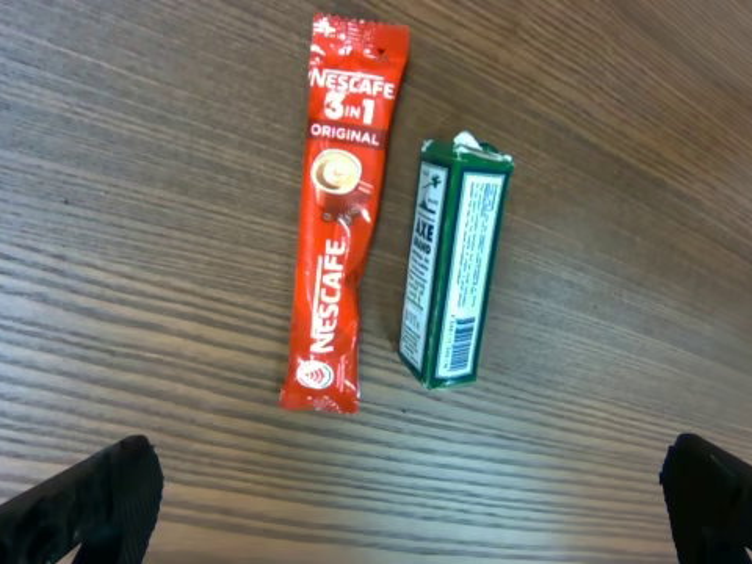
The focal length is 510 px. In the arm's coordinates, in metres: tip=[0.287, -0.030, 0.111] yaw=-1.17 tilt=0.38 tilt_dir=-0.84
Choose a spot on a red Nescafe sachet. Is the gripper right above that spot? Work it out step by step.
Red Nescafe sachet: at (334, 220)
Going straight down, the gripper lands at: (308, 276)
Error right in the image ≈ 0.011 m
Error up in the image ≈ 0.021 m
Image right, in the arm's axes = (cos(yaw), sin(yaw)) = (cos(-1.17), sin(-1.17)) = (0.390, -0.921)
Image up, in the arm's axes = (-sin(yaw), cos(yaw)) = (0.921, 0.390)
Move = error right × image right + error up × image up = 0.011 × (0.390, -0.921) + 0.021 × (0.921, 0.390) = (0.024, -0.002) m
Goal = tip + move = (0.287, -0.030) + (0.024, -0.002) = (0.311, -0.032) m
Length of the move = √(0.024² + (-0.002)²) = 0.024 m
Lined up (within 0.02 m)? 0.024 ≥ 0.02, so no
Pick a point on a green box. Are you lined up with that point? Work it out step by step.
Green box: at (450, 268)
Going straight down, the gripper lands at: (308, 276)
Error right in the image ≈ 0.050 m
Error up in the image ≈ 0.005 m
Image right, in the arm's axes = (cos(yaw), sin(yaw)) = (cos(-1.17), sin(-1.17)) = (0.390, -0.921)
Image up, in the arm's axes = (-sin(yaw), cos(yaw)) = (0.921, 0.390)
Move = error right × image right + error up × image up = 0.050 × (0.390, -0.921) + 0.005 × (0.921, 0.390) = (0.024, -0.044) m
Goal = tip + move = (0.287, -0.030) + (0.024, -0.044) = (0.311, -0.074) m
Length of the move = √(0.024² + (-0.044)²) = 0.050 m
Lined up (within 0.02 m)? 0.050 ≥ 0.02, so no
